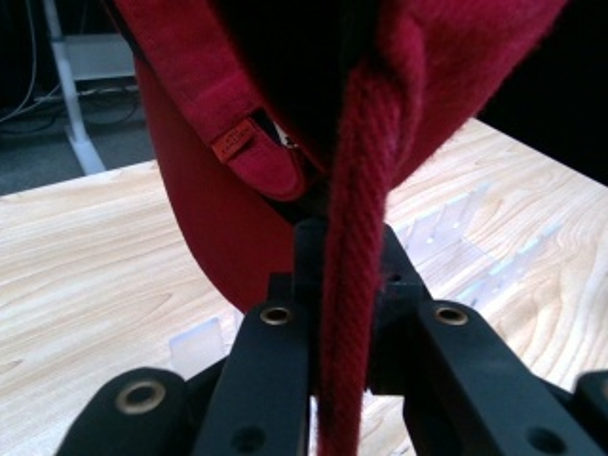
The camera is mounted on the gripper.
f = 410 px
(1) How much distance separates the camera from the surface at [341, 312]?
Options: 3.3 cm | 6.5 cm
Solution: 6.5 cm
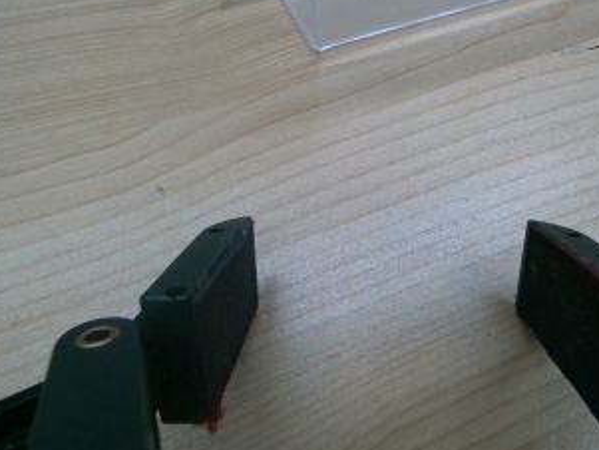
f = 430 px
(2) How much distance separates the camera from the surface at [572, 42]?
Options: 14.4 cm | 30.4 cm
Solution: 14.4 cm
